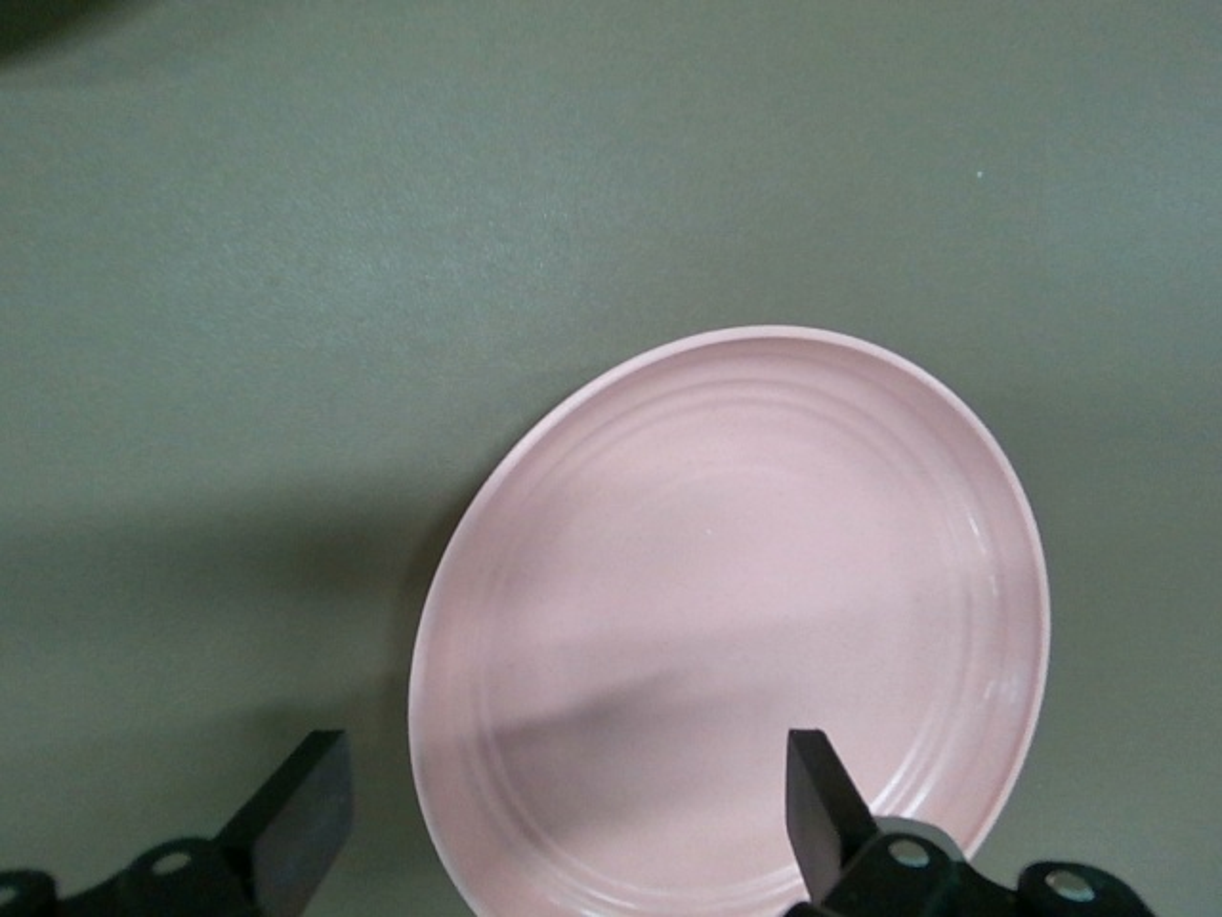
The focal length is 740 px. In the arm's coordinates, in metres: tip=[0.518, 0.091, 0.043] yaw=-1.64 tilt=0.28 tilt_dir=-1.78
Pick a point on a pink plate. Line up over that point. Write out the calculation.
Pink plate: at (760, 533)
Spot straight below the gripper: (533, 663)
Error right in the picture ≈ 0.072 m
Error up in the picture ≈ 0.032 m
Picture right, in the arm's axes = (cos(yaw), sin(yaw)) = (cos(-1.64), sin(-1.64)) = (-0.069, -0.998)
Picture up, in the arm's axes = (-sin(yaw), cos(yaw)) = (0.998, -0.069)
Move = error right · picture right + error up · picture up = 0.072 · (-0.069, -0.998) + 0.032 · (0.998, -0.069) = (0.027, -0.074) m
New position = tip + move = (0.518, 0.091) + (0.027, -0.074) = (0.545, 0.017) m
Length of the move = √(0.027² + (-0.074)²) = 0.079 m
Lined up already (within 0.02 m)? 0.079 ≥ 0.02, so no
